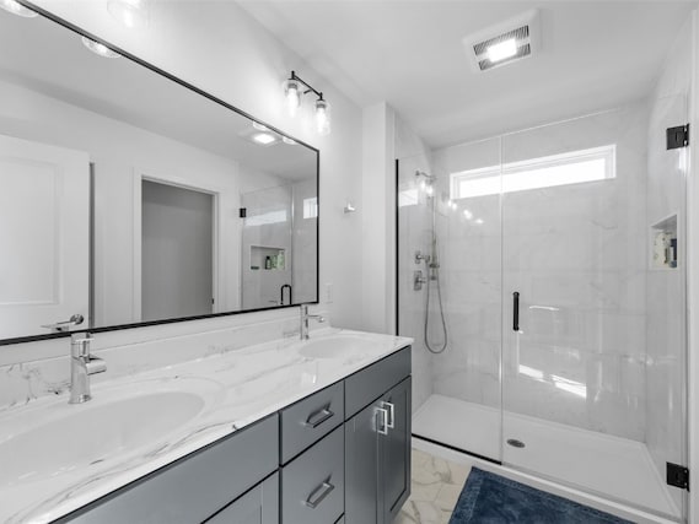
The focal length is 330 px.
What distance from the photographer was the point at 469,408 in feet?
9.06

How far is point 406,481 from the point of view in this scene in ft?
5.29

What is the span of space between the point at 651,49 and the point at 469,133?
1.19m

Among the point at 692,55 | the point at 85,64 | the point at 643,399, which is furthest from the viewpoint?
the point at 643,399

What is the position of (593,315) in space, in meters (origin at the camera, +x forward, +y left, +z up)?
(2.46, -1.80, -0.40)

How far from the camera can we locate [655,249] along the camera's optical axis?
204cm

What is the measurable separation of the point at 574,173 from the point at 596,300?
3.10 feet

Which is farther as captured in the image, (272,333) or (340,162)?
(340,162)

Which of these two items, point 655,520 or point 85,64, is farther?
point 655,520

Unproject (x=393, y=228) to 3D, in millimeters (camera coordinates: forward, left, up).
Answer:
(2447, -325, 246)

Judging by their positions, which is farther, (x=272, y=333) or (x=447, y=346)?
(x=447, y=346)

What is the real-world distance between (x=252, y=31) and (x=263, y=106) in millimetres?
347

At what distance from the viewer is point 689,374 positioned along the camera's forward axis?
1.54 m

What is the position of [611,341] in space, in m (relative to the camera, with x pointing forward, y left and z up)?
(2.42, -1.89, -0.58)

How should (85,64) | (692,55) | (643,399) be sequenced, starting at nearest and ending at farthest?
(85,64) → (692,55) → (643,399)

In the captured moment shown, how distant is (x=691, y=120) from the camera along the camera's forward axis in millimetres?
1548

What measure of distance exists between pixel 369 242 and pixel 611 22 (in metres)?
1.73

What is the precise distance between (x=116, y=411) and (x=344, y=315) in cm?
146

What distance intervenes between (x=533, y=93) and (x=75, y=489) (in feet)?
9.46

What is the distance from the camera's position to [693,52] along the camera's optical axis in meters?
1.54

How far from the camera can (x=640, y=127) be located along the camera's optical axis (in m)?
2.29

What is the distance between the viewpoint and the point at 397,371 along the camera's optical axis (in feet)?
5.10

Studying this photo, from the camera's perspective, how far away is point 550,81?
215 cm
